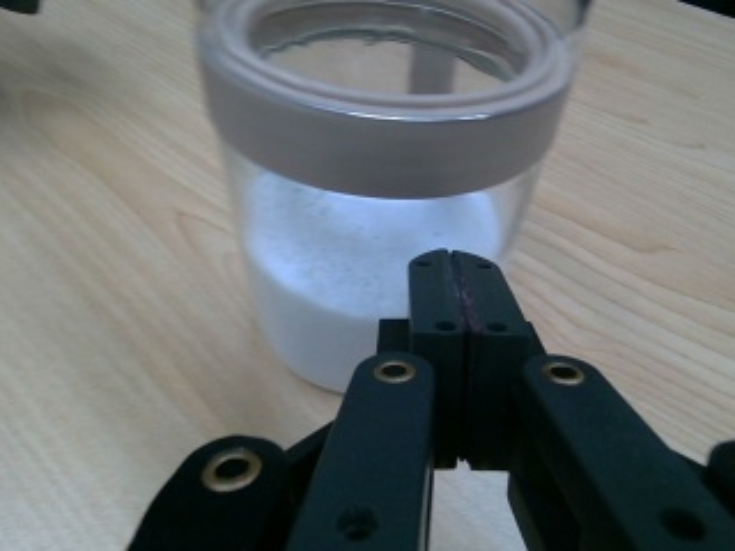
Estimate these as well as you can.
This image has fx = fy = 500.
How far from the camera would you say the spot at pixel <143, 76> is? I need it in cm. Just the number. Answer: 27.3
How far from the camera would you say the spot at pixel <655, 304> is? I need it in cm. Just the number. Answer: 17.5
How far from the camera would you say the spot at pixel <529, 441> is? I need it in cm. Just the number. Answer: 7.1
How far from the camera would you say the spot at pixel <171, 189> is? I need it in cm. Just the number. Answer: 21.0
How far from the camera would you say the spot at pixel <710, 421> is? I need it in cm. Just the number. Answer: 14.3
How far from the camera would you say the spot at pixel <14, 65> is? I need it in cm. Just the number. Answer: 27.5
